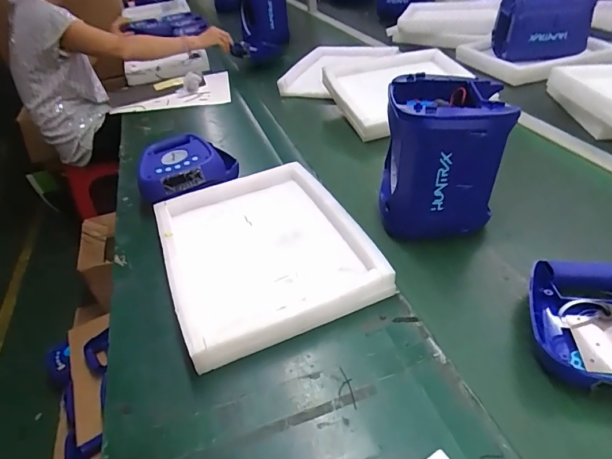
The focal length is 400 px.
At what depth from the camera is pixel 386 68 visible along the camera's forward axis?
120.9 centimetres

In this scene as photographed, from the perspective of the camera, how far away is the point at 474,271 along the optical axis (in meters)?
0.663

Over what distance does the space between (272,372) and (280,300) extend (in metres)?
0.090

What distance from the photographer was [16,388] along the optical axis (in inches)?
52.85

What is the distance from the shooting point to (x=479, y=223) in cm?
65.1

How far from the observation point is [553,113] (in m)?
1.078

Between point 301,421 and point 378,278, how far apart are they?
0.203m

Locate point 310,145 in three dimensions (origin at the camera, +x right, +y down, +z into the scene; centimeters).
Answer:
(1.2, -24.1, 116.3)

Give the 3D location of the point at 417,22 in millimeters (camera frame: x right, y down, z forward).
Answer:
(486, -903, 1759)

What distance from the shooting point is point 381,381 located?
0.469 m

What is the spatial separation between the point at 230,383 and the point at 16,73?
4.414 ft

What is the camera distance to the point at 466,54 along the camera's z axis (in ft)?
4.340

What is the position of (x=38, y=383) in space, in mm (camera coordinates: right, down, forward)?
(-884, 511, 1334)

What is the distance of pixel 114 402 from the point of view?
476mm

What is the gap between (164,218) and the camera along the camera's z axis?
69.8cm

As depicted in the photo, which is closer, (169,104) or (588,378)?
(588,378)

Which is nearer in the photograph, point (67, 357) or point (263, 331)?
point (263, 331)

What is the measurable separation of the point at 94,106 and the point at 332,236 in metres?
1.273

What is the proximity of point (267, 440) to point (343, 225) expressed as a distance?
1.081ft

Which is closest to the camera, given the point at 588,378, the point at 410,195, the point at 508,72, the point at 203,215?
the point at 588,378

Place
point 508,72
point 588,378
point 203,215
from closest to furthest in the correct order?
point 588,378, point 203,215, point 508,72

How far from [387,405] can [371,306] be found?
0.465ft
